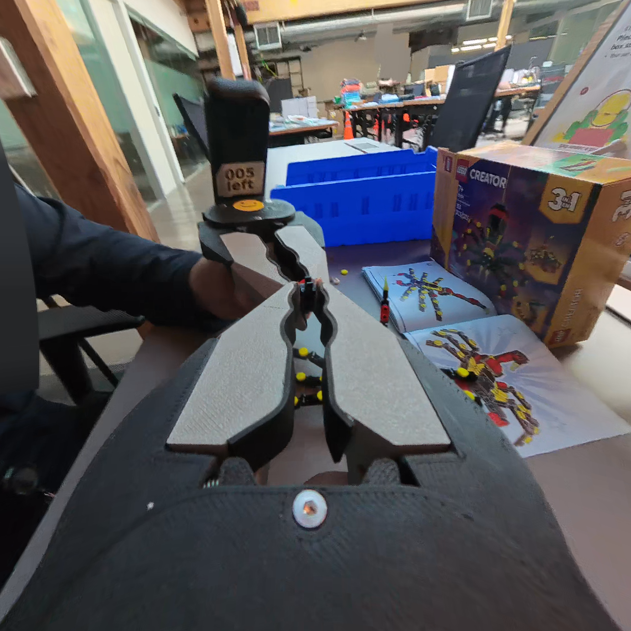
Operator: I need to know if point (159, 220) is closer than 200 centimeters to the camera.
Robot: no
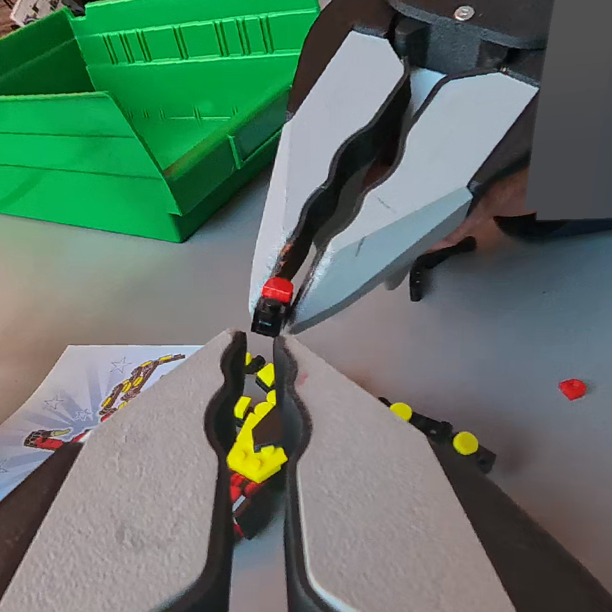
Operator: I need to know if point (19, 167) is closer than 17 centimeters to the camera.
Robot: no
